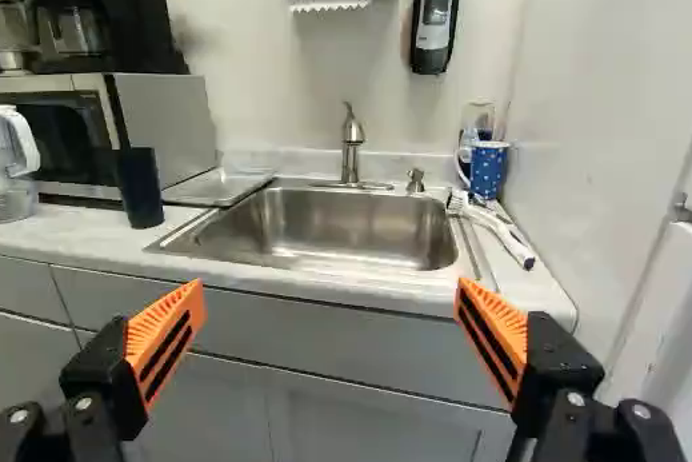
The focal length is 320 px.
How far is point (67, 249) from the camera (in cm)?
62.8
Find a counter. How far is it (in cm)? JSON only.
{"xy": [88, 235], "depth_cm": 68.0}
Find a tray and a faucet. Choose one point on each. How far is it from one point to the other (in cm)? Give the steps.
Tray: pixel (216, 187), depth ≈ 91.3 cm
Faucet: pixel (351, 156), depth ≈ 93.9 cm
Offset across the image ≈ 39.8 cm
Depth offset = 93.9 - 91.3 = 2.6 cm
Straight-line distance = sqrt(offset across the image^2 + depth offset^2) = sqrt(39.8^2 + 2.6^2) = 39.9 cm
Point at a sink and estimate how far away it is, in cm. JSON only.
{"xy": [355, 233], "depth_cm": 95.5}
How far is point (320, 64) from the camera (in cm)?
97.7
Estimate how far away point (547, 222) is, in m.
0.55
